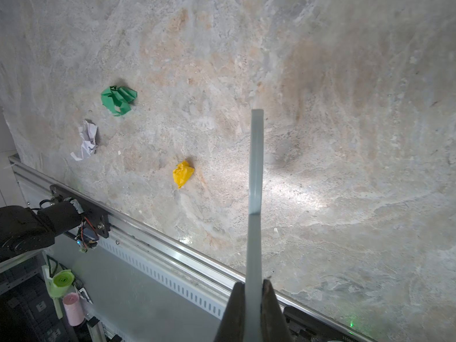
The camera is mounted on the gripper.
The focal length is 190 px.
How wide should I open the fingers to get around the green scrap (mm)? Format: JSON
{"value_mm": 46}
